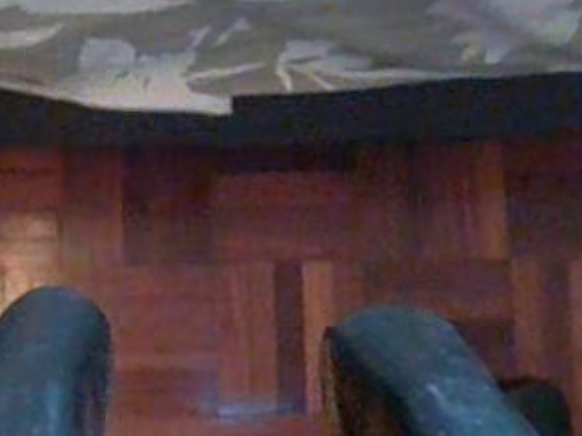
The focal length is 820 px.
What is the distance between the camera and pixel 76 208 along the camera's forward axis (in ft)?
2.12

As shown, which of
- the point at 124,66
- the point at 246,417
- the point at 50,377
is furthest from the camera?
the point at 246,417

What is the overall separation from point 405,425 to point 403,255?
0.61 metres

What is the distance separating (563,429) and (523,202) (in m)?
0.18

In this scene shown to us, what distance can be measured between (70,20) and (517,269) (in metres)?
0.44

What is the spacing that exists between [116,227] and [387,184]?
224mm

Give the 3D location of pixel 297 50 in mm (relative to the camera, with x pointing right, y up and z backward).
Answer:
(2, 87, -440)

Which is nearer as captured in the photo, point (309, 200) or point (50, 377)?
point (50, 377)

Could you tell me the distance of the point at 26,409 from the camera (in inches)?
2.60

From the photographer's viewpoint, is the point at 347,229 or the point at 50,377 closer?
the point at 50,377

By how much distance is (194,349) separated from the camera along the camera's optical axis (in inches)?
25.39

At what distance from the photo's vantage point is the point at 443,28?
1.407 feet

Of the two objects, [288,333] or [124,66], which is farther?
[288,333]

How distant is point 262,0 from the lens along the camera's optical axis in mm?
386

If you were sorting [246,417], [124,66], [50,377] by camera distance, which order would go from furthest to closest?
[246,417] > [124,66] > [50,377]

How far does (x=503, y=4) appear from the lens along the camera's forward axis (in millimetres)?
409

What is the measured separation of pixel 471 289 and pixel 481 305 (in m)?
0.01

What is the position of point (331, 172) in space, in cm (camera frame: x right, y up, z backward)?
(3.1, 3.5, -67.9)

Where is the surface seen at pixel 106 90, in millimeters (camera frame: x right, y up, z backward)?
(-105, 72, -454)

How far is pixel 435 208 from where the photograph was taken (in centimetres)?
68.8

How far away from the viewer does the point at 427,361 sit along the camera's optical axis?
0.08 m

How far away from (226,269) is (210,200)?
0.06 meters

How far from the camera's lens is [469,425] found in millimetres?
72
